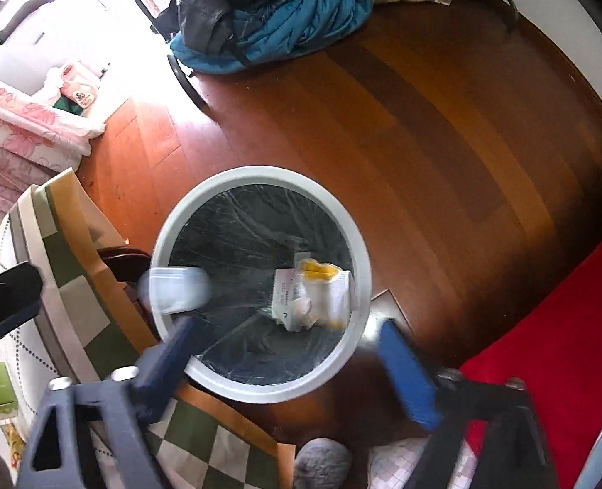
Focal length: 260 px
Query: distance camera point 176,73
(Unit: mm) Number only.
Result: 510
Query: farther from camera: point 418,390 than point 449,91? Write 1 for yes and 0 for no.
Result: 0
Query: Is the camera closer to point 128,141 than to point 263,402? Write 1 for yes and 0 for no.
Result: 0
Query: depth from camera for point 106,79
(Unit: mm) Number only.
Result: 853
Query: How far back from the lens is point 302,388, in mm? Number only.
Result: 218
